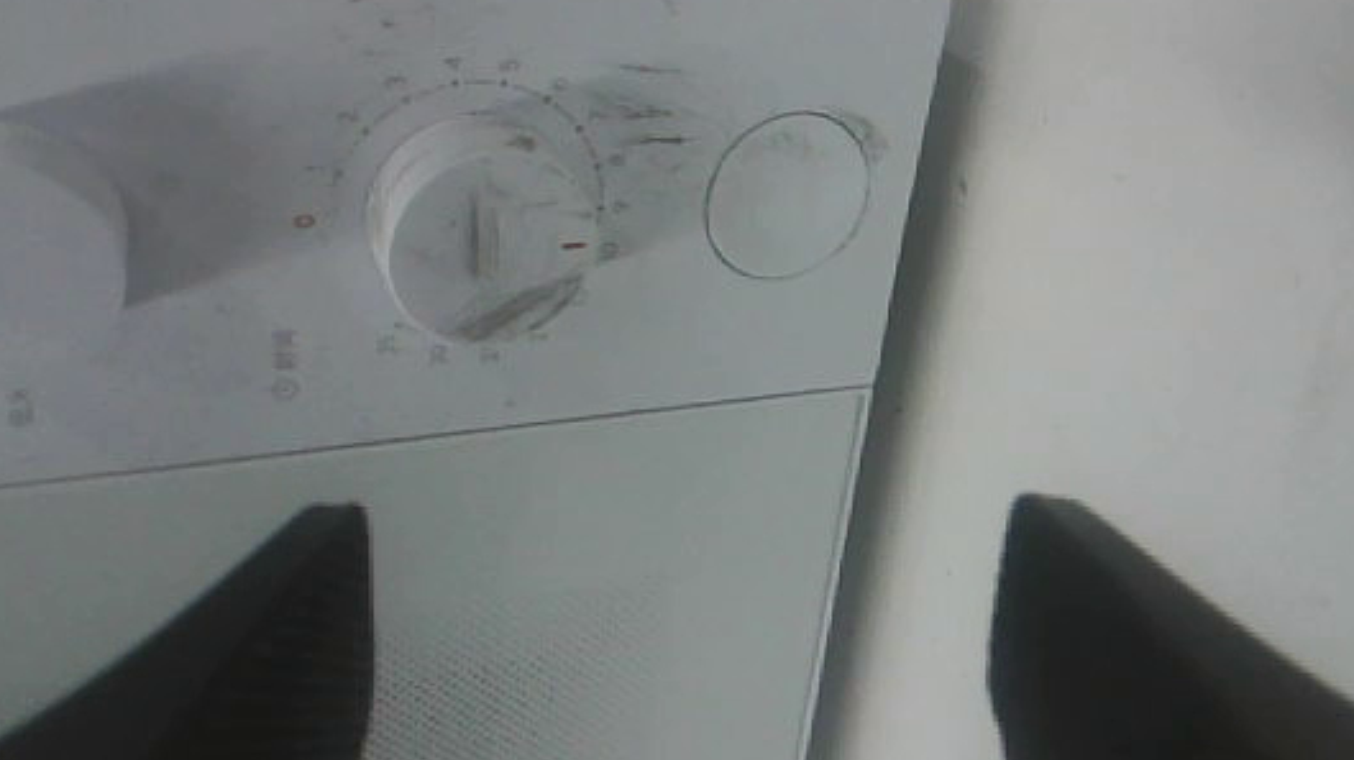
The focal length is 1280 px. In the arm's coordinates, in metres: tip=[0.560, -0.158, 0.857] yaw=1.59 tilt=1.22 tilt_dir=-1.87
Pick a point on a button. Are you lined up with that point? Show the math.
Button: pixel (789, 195)
Spot straight below the gripper: right of the image
Error right in the image ≈ -0.112 m
Error up in the image ≈ 0.036 m
Image right, in the arm's axes = (cos(yaw), sin(yaw)) = (cos(1.59), sin(1.59)) = (-0.019, 1.000)
Image up, in the arm's axes = (-sin(yaw), cos(yaw)) = (-1.000, -0.019)
Move = error right · image right + error up · image up = -0.112 · (-0.019, 1.000) + 0.036 · (-1.000, -0.019) = (-0.034, -0.113) m
Target = tip + move = (0.560, -0.158) + (-0.034, -0.113) = (0.526, -0.271) m
Distance to move = √((-0.034)² + (-0.113)²) = 0.118 m
Lined up (within 0.02 m)? 0.118 ≥ 0.02, so no
